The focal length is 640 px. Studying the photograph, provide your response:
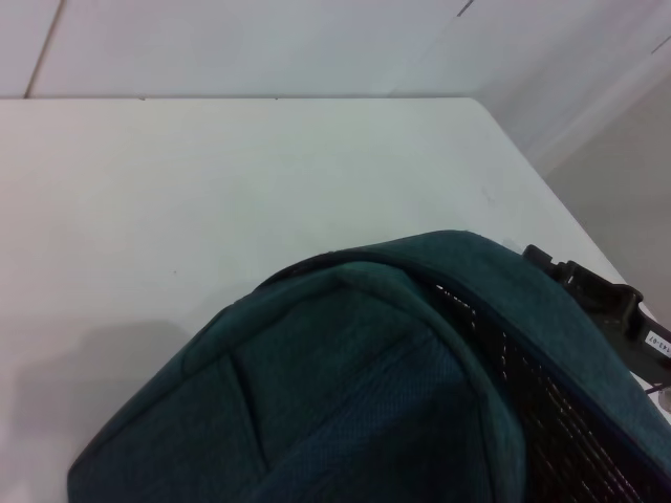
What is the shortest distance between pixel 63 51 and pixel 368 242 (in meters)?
0.253

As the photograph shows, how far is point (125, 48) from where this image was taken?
1.277ft

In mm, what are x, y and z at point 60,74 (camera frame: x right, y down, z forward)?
(-157, -106, 378)

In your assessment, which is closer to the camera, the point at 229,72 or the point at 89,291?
the point at 89,291

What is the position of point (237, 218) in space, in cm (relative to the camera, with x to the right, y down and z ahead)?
(-6.2, -2.5, 43.0)

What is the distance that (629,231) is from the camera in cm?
162.4

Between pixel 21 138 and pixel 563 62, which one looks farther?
pixel 563 62

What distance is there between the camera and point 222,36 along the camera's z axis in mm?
430

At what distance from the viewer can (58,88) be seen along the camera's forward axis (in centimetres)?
38.6

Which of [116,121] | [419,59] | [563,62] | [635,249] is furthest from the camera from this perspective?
[635,249]

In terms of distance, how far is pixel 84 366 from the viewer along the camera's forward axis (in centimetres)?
30.7

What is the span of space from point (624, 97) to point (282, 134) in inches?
45.13

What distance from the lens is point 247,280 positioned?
0.403 m

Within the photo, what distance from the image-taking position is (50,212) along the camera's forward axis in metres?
0.345

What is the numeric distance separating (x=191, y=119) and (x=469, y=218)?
0.986ft

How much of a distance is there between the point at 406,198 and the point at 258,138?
15.6cm

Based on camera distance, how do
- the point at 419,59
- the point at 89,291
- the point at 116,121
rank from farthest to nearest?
the point at 419,59 → the point at 116,121 → the point at 89,291

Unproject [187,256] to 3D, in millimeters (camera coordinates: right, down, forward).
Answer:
(-85, 1, 384)

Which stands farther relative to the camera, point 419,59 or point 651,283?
point 651,283

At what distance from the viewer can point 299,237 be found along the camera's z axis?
18.02 inches

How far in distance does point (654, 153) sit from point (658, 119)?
79 millimetres

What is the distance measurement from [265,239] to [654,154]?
1.404m

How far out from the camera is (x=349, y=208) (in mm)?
518
